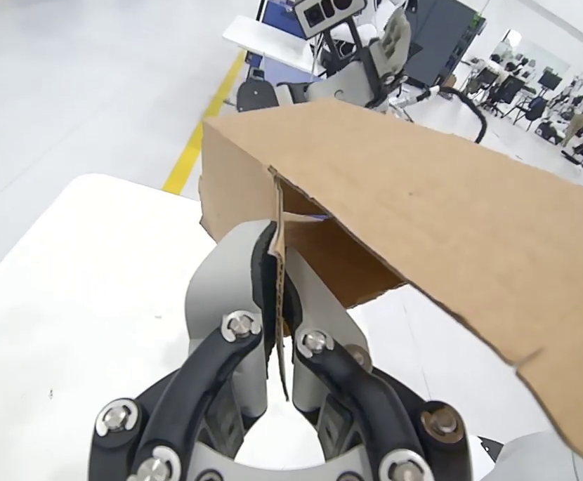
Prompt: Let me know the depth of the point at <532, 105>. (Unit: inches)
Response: Approximately 222.4 inches.

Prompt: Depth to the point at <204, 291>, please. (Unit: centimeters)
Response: About 9.6 centimeters.

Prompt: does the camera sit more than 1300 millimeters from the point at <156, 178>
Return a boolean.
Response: true

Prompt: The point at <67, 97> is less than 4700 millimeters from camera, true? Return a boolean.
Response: true

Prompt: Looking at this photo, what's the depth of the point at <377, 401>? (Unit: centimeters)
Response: Depth: 7.1 centimeters.

